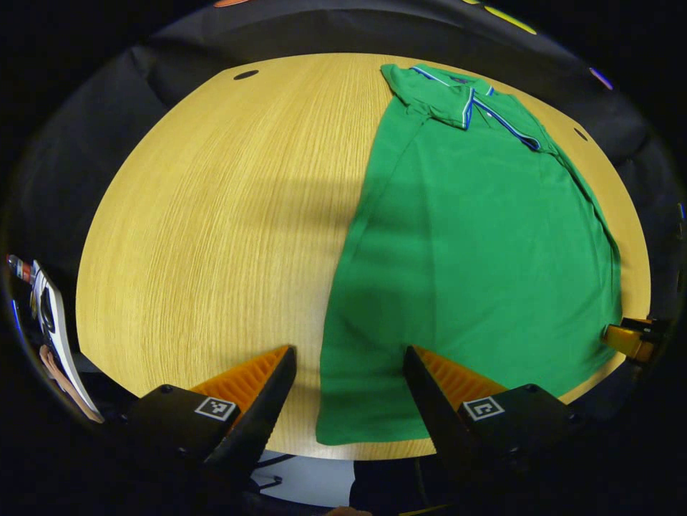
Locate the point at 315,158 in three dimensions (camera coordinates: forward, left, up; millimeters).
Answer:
(213, 30, 116)

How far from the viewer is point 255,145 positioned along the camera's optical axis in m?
0.229

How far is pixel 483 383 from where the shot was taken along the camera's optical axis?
0.088m

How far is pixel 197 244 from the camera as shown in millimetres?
197

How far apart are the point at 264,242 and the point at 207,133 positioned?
25.2 cm

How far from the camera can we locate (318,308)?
0.566ft

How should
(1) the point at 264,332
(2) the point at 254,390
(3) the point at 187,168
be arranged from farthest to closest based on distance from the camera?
(3) the point at 187,168
(1) the point at 264,332
(2) the point at 254,390

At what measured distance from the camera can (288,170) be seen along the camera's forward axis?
0.693ft

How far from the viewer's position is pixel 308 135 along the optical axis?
0.225 metres

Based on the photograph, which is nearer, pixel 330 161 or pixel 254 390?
pixel 254 390

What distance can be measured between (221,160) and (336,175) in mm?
153

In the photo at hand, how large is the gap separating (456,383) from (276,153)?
277 mm

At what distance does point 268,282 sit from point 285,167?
13.2 cm

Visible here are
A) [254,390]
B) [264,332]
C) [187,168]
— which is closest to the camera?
[254,390]

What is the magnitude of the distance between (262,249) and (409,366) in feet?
0.522

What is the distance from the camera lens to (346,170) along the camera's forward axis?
0.206 m

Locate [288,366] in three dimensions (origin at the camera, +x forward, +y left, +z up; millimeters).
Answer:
(144, 40, -88)

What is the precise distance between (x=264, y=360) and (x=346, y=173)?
0.628 ft

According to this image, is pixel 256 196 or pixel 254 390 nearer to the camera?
pixel 254 390

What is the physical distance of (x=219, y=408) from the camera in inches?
2.55

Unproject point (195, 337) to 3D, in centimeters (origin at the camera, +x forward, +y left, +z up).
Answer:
(17.2, 14.3, -8.4)

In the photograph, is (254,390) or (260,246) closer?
(254,390)

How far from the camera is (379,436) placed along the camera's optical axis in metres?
0.131
